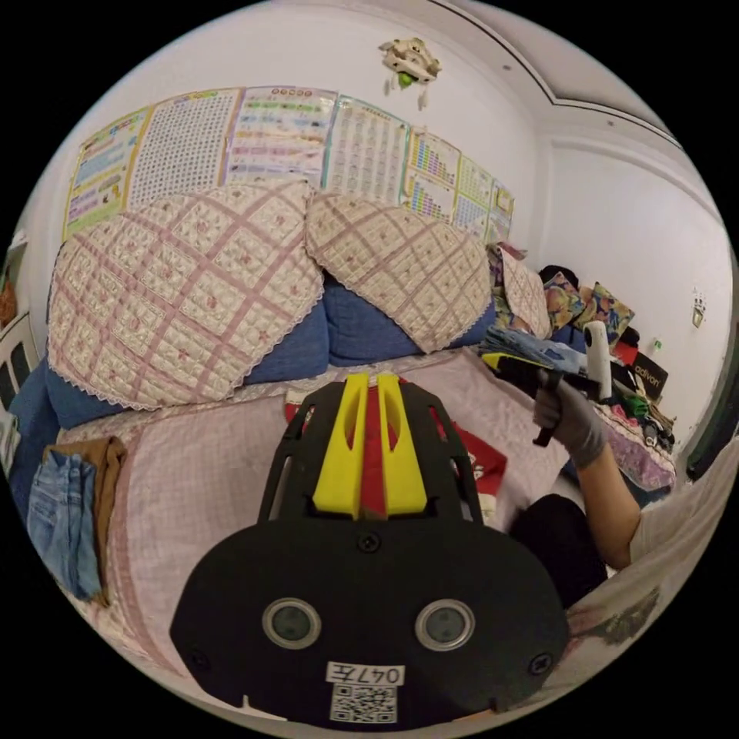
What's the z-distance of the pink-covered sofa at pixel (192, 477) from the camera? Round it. 35 centimetres
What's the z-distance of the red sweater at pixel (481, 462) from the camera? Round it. 50 centimetres
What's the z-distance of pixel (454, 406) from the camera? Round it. 72 centimetres
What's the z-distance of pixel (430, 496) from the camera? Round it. 6 centimetres
